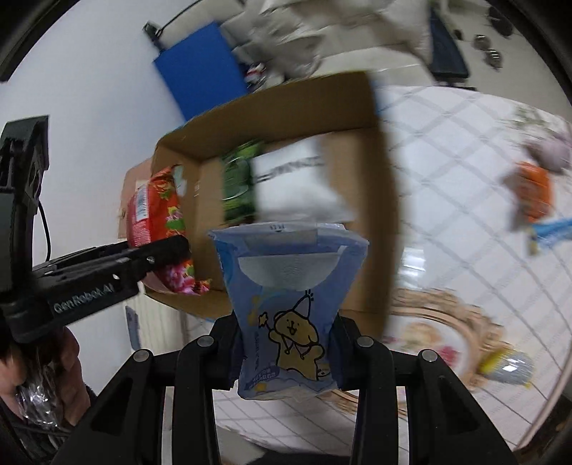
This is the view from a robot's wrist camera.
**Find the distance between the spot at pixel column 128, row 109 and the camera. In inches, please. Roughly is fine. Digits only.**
20

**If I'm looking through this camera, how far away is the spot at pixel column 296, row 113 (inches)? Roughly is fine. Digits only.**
9

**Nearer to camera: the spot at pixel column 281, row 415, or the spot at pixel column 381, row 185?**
spot at pixel column 381, row 185

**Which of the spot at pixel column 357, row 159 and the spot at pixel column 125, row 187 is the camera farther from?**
spot at pixel column 125, row 187

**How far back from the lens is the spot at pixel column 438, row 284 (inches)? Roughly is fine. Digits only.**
9

